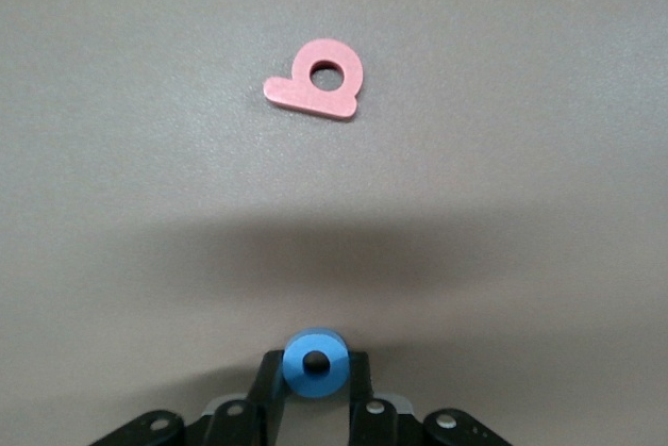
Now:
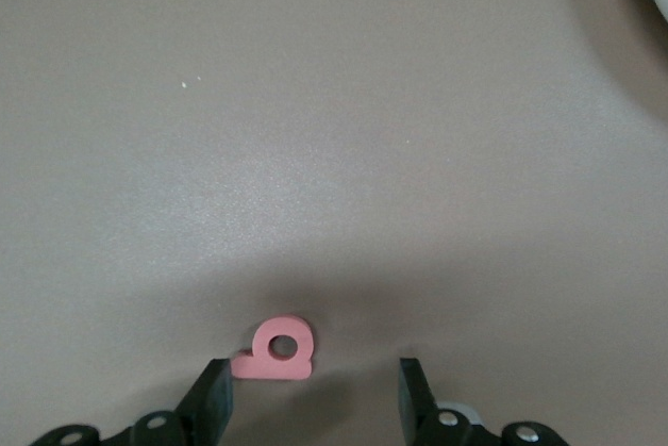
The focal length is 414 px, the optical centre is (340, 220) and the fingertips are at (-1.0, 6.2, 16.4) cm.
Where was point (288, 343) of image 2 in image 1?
[333, 78]
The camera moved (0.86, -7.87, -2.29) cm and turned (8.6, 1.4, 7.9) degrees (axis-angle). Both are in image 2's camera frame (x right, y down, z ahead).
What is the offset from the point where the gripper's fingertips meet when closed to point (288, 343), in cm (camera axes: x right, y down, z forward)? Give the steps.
Match in image 1: (333, 78)
Lens distortion: small
Without the rotation = (333, 78) rotated by (-8.6, -1.4, -7.9) degrees = (309, 147)
Shift in y = 147 - 343 = -196 px
Pixels from centre = 147 - 220 = -73 px
Depth = (focal length * move down - pixels from centre * move ahead) / shift = (414 * (-7.87) - (-73) * (-2.29)) / (-196) = (-3258.18 - 167.17) / (-196) = -3425.35 / (-196) = 17.5 cm
Right of the camera = (x - centre x) * depth / focal length = (288 - 340) * 17.5 / 414 = -2.2 cm
Down from the camera = (y - centre y) * depth / focal length = (343 - 220) * 17.5 / 414 = 5.2 cm
Offset = (right, down, depth) - fingertips = (-2.2, 5.2, 17.5) - (-1.0, 6.2, 16.4) = (-1.2, -1.0, 1.1) cm
Between the fingers? maybe
